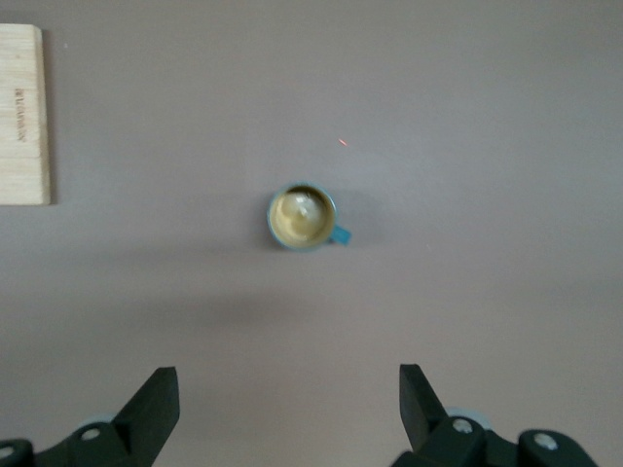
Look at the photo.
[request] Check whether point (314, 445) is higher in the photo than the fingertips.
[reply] No.
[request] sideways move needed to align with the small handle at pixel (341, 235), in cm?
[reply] Right: 5.2 cm.
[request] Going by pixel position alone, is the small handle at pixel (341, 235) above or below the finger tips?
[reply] Above.
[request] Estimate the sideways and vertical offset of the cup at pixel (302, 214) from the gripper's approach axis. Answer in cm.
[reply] Left: 0.2 cm, up: 4.5 cm.
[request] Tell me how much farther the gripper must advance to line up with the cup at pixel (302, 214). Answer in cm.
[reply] 38.0 cm.
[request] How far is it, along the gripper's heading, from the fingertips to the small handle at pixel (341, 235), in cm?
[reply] 36.9 cm.
